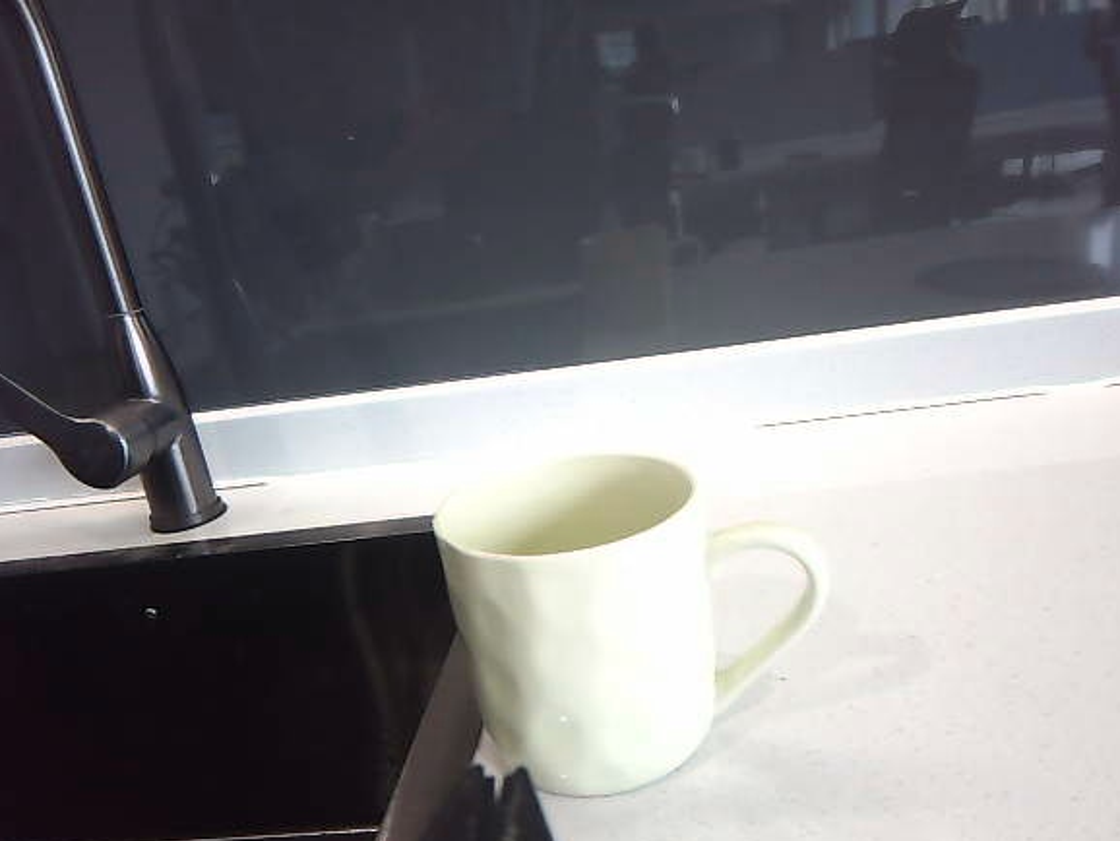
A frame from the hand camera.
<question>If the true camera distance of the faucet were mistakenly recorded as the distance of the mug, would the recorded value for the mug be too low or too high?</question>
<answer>Too high</answer>
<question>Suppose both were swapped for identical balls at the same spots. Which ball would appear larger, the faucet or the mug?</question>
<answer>The mug</answer>
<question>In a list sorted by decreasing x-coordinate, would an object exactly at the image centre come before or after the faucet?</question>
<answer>Before</answer>
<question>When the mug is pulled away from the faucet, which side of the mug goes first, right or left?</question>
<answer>Right</answer>
